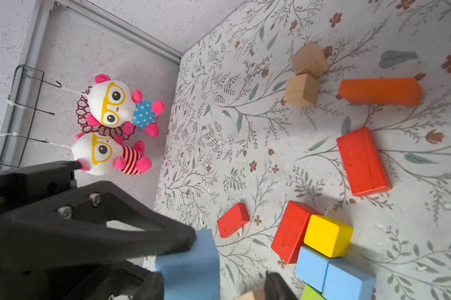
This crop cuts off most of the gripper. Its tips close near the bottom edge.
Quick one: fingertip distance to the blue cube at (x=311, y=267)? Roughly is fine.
0.16 m.
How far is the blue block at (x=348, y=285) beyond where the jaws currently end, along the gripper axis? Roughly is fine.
0.06 m.
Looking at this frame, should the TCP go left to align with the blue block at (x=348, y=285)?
Nope.
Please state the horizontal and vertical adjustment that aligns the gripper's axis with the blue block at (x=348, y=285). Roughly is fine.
0.12 m right / 0.09 m down.
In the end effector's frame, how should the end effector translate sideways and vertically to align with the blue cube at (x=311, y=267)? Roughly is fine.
0.10 m right / 0.10 m down.
